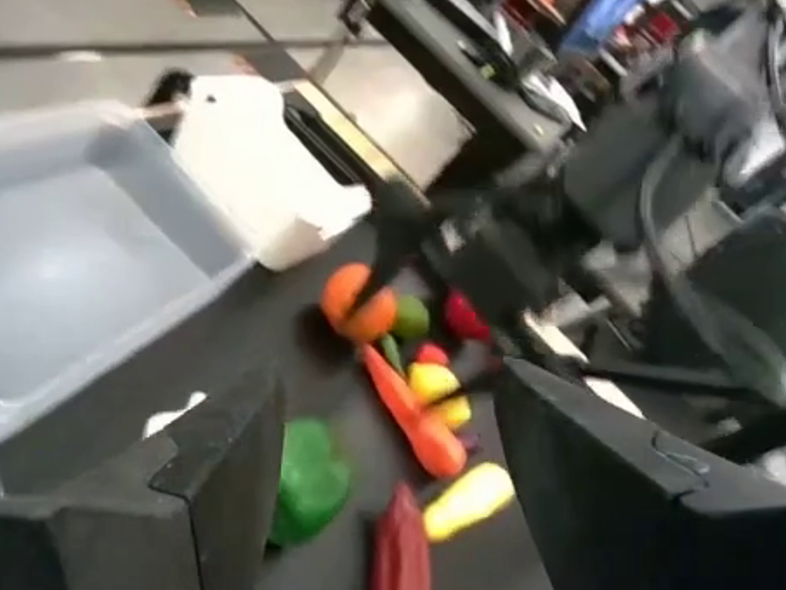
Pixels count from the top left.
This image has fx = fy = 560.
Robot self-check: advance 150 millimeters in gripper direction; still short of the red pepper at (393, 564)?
yes

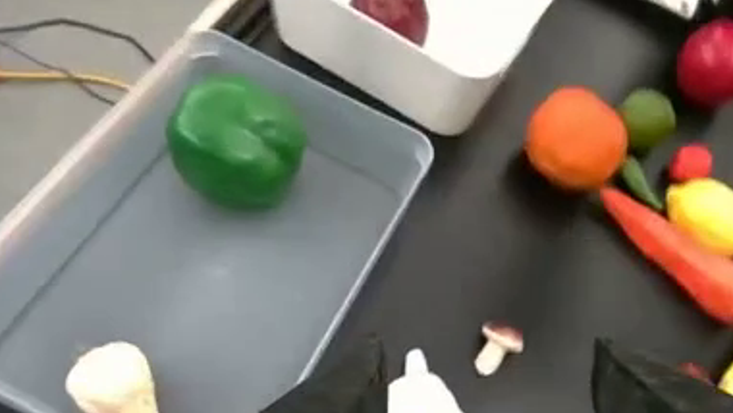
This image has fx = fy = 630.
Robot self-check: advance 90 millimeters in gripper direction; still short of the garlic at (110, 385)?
yes

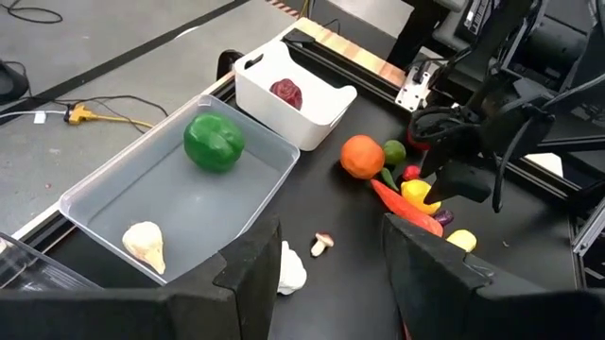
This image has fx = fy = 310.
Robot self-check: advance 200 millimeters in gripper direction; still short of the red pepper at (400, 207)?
yes

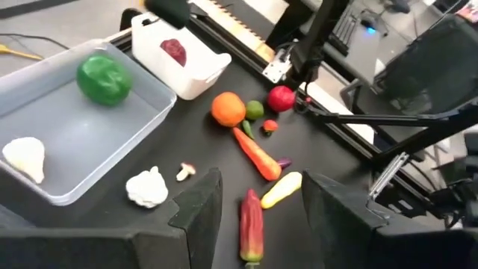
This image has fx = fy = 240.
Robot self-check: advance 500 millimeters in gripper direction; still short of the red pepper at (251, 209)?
no

